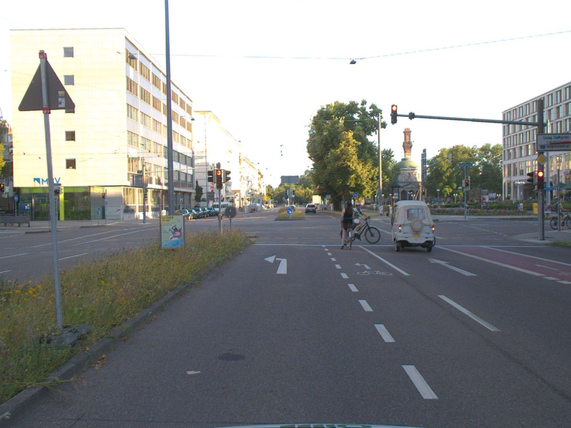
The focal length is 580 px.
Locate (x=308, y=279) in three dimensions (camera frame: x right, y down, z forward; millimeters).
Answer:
(499, 1321, 12269)

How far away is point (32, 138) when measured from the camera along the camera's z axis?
2847 inches

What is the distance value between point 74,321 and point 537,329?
5733mm

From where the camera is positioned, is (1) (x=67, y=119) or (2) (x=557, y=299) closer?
(2) (x=557, y=299)

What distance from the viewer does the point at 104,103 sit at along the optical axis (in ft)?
236

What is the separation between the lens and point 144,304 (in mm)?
8077

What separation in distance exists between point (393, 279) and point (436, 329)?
200 inches

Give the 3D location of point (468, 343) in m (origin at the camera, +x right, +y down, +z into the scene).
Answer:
(2.11, 1.42, 6.60)

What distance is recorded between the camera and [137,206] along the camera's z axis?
261ft

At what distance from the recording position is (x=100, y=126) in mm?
72172

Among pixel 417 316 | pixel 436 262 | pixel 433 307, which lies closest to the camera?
pixel 417 316

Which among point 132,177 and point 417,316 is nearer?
point 417,316

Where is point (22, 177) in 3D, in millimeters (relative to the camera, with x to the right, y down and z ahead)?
(-32806, -4394, 72479)

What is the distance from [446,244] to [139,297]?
18.0 metres

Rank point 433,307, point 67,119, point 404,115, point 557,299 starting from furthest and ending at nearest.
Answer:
point 67,119
point 404,115
point 557,299
point 433,307

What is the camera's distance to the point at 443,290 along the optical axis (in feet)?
35.2

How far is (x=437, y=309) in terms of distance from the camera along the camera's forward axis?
8632 mm

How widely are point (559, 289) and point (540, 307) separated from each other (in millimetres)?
2293

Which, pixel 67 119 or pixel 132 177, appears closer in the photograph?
pixel 132 177

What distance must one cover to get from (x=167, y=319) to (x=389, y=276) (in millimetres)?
6242

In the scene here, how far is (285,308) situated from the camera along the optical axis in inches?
341

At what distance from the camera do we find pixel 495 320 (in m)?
7.95

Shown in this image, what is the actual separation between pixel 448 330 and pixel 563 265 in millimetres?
9724
